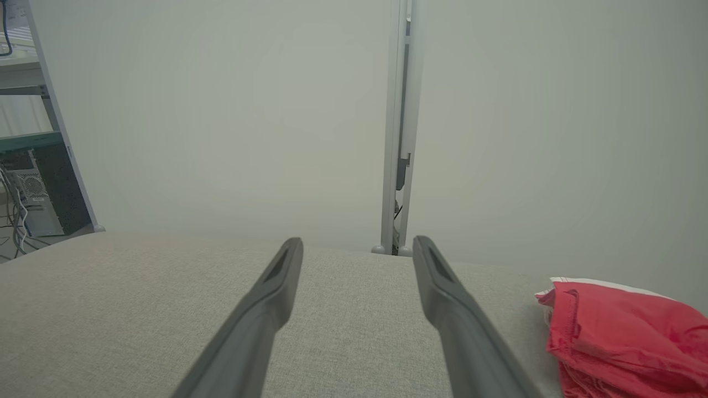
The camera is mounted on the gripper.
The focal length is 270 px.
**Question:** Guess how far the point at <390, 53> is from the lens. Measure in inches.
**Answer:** around 23.5 inches

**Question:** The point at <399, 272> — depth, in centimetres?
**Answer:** around 41.2 centimetres

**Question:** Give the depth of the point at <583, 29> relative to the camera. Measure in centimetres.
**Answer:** around 49.7 centimetres

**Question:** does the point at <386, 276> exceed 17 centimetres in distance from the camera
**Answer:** yes

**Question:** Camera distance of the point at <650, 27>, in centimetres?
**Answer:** around 46.7 centimetres

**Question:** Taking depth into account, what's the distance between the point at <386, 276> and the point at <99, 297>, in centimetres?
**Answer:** around 40.9 centimetres

